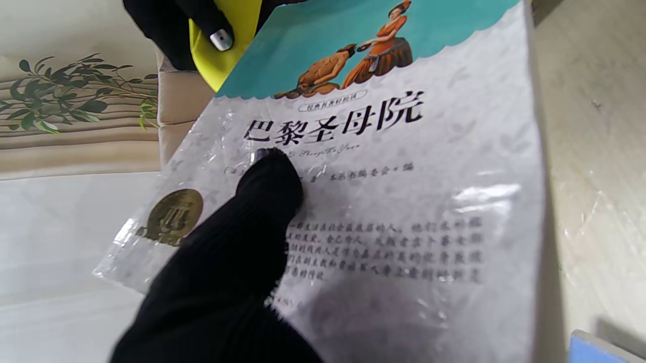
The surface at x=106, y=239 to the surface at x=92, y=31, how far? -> roughly 59.5 cm
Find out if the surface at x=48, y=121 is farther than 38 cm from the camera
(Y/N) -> Y
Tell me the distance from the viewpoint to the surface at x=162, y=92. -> That's 67.7 cm.
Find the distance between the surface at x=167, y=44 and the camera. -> Around 23.7 cm.
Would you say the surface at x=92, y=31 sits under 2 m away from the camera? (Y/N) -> Y
